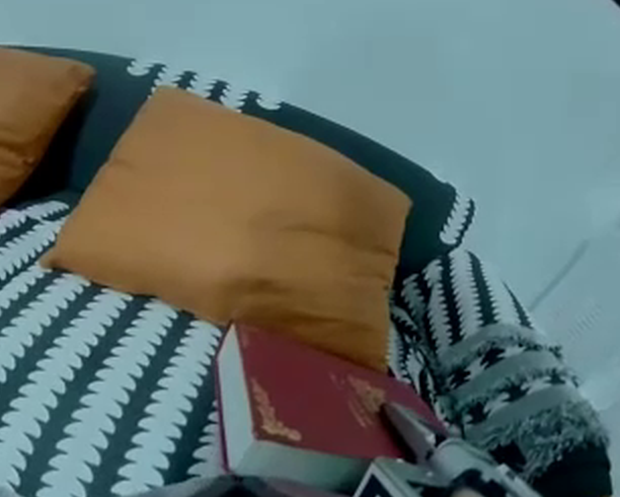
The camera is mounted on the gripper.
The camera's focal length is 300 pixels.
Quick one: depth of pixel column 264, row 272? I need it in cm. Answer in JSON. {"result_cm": 36.3}
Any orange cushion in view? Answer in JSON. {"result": true}
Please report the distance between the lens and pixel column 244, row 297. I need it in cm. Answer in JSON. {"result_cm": 35.5}
